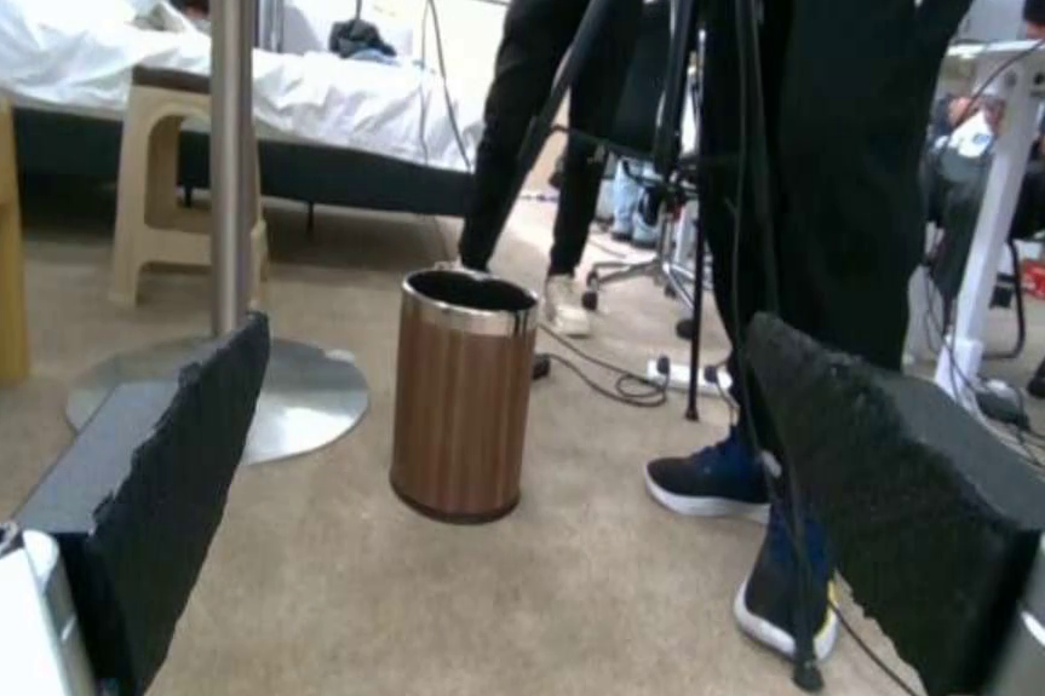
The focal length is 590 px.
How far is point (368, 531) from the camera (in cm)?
90.9
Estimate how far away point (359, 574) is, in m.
0.828
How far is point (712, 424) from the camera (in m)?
1.423
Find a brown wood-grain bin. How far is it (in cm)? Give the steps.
Pixel: (465, 410)
Edge pixels: (395, 391), (528, 400)
Size in the image = sqrt((528 - 395)^2 + (400 - 391)^2) = 133 px
Physical size ≈ 22.0 cm
Distance from the camera = focal length * physical size / size in the image = 590 * 22.0 / 133 = 97.6 cm
